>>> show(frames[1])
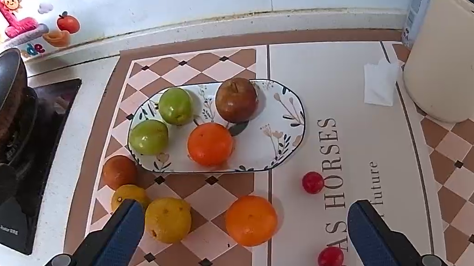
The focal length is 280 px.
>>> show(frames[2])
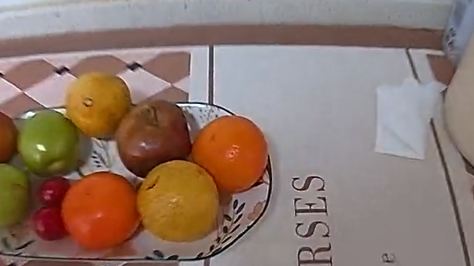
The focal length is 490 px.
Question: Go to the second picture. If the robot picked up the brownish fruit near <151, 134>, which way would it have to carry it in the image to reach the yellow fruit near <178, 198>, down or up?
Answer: Down

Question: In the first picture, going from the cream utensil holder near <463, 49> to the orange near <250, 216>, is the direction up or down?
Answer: Down

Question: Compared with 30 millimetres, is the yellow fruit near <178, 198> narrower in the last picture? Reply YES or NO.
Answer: NO

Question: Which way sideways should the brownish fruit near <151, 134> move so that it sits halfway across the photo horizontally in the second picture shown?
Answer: Right

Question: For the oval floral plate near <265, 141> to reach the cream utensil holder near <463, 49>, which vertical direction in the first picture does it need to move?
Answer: Up

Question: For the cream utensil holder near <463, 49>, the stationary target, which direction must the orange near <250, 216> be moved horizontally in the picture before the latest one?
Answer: Right

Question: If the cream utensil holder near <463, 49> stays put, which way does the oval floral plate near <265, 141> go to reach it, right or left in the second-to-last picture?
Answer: Right

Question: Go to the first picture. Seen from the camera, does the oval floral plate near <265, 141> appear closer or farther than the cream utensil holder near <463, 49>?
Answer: Farther

